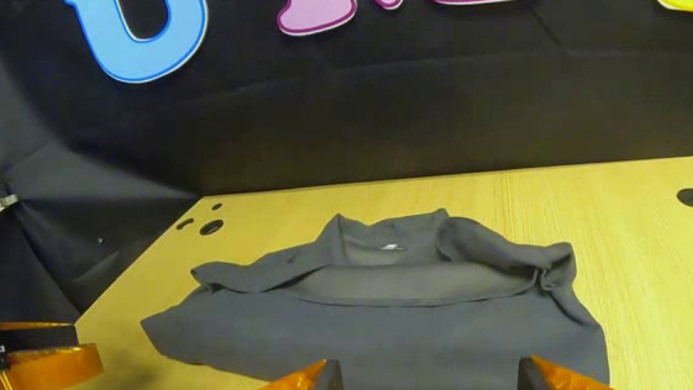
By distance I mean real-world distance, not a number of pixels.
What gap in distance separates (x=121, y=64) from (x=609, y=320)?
32.32 inches

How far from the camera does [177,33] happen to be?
0.54 metres

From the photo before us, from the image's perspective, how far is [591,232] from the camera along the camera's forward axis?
435 millimetres

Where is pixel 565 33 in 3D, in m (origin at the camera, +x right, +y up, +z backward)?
(0.273, 0.242, -0.419)

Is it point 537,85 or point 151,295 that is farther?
point 151,295

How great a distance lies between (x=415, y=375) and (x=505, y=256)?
164 millimetres

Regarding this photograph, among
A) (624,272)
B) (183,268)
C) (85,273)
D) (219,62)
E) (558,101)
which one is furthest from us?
(85,273)

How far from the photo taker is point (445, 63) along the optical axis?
50.3 centimetres

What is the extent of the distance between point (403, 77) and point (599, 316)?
0.43m

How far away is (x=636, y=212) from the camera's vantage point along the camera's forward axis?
0.43 metres

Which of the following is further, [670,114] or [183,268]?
[183,268]

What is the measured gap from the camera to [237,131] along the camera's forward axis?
682mm

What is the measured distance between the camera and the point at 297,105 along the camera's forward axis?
2.015 feet

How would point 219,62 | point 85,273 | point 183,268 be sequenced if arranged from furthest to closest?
point 85,273, point 183,268, point 219,62

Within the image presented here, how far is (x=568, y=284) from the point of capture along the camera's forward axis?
344 mm

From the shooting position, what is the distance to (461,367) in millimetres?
312

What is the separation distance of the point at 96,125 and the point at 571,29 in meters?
0.89

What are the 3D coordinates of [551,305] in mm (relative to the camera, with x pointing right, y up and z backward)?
(198, -125, -339)

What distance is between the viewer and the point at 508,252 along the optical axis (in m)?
0.38

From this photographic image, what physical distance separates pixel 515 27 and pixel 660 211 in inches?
13.59

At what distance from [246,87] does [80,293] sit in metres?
0.74

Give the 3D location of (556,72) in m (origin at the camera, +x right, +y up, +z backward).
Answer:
(0.280, 0.195, -0.464)

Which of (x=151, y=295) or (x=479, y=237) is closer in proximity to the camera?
(x=479, y=237)
